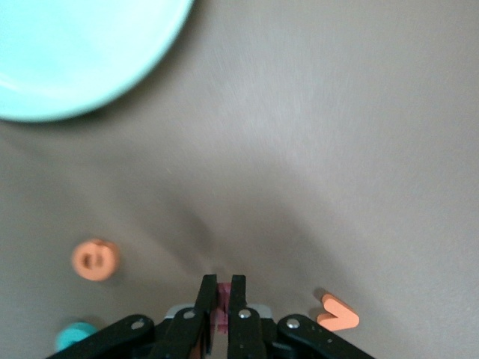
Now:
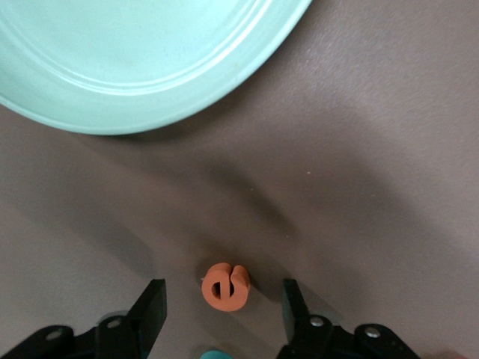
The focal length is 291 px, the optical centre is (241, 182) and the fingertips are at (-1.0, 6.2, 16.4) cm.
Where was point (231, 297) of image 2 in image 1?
[97, 268]
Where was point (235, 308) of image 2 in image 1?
[99, 278]
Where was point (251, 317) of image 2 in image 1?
[114, 289]
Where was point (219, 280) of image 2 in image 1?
[90, 252]
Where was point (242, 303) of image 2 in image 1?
[107, 275]
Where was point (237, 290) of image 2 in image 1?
[103, 262]
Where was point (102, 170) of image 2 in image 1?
out of view
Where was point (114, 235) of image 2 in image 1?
out of view
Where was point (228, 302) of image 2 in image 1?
[94, 272]
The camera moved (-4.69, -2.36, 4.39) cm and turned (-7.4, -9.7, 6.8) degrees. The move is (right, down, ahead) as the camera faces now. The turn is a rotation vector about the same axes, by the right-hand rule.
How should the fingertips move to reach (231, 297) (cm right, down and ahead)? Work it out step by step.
Same point in image 1: (97, 268)
Lens distortion: small
Without the rotation = (97, 268) rotated by (7.4, 9.7, -6.8) degrees = (165, 237)
Disparity in x = 165 - 231 = -66 px
Pixels from centre = 165 - 241 = -76 px
Depth = (focal length * move right - pixels from centre * move ahead) / disparity = (291 * (-4.69) - (-76) * 4.39) / (-66) = (-1364.79 - (-333.64)) / (-66) = -1031.15 / (-66) = 15.6 cm
Right of the camera = (x - centre x) * depth / focal length = (231 - 241) * 15.6 / 291 = -0.5 cm
Down from the camera = (y - centre y) * depth / focal length = (297 - 182) * 15.6 / 291 = 6.2 cm
Offset = (right, down, depth) - fingertips = (-0.5, 6.2, 15.6) - (-1.0, 6.2, 16.4) = (0.5, 0.0, -0.8) cm
Would the fingertips close on that exact spot? yes
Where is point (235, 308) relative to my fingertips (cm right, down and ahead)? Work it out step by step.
Same point in image 1: (99, 278)
Lens distortion: small
Without the rotation = (99, 278) rotated by (7.4, 9.7, -6.8) degrees = (168, 245)
Disparity in x = 168 - 235 = -67 px
Pixels from centre = 168 - 241 = -73 px
Depth = (focal length * move right - pixels from centre * move ahead) / disparity = (291 * (-4.69) - (-73) * 4.39) / (-67) = (-1364.79 - (-320.47)) / (-67) = -1044.32 / (-67) = 15.6 cm
Right of the camera = (x - centre x) * depth / focal length = (235 - 241) * 15.6 / 291 = -0.3 cm
Down from the camera = (y - centre y) * depth / focal length = (308 - 182) * 15.6 / 291 = 6.8 cm
Offset = (right, down, depth) - fingertips = (-0.3, 6.8, 15.6) - (-1.0, 6.2, 16.4) = (0.7, 0.6, -0.8) cm
Would the fingertips close on that exact spot? yes
